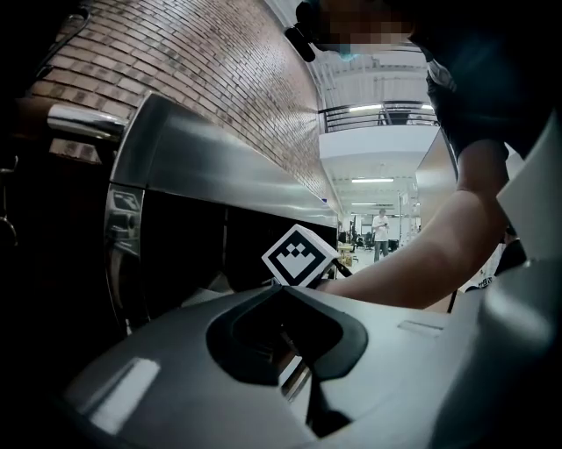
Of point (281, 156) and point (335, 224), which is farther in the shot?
point (281, 156)

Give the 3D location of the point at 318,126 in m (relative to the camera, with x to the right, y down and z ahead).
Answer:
(0.838, -2.233, 2.588)

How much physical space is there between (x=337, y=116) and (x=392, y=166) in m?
1.806

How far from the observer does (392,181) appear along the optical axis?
10.171 ft

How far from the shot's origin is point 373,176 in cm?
316.0

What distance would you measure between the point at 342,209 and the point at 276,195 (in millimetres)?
4939

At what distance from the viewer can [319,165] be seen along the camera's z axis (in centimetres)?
252.6

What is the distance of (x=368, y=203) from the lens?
4.225 metres

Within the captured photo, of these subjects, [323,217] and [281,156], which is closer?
[323,217]

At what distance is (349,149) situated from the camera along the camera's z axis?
7.471 ft

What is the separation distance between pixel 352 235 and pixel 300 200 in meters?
4.894

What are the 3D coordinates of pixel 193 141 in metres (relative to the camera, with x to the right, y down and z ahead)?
(-0.074, -0.069, 0.089)

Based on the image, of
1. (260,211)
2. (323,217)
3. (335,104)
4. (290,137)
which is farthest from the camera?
(335,104)

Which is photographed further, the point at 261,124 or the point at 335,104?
the point at 335,104

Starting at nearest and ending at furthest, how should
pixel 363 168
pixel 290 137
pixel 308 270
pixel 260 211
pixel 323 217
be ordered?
pixel 308 270 → pixel 260 211 → pixel 323 217 → pixel 290 137 → pixel 363 168

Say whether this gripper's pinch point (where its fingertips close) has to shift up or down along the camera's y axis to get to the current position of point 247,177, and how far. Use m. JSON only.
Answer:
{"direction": "up", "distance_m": 0.106}

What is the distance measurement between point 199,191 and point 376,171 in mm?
3897

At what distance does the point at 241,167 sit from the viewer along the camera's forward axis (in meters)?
0.137

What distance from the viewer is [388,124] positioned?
1.995m

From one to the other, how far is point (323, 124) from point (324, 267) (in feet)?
12.182

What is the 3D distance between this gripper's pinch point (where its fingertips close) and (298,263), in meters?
0.039

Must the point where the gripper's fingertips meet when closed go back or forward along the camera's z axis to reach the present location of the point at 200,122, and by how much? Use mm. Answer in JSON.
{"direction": "back", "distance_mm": 20}

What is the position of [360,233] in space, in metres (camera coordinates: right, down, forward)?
(2.845, 0.367, 4.377)

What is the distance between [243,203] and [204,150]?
0.066 m

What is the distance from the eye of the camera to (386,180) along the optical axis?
3.031 m

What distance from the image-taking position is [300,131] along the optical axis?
1.628m

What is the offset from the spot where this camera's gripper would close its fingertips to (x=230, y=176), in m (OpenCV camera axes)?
(-0.060, -0.101, 0.015)
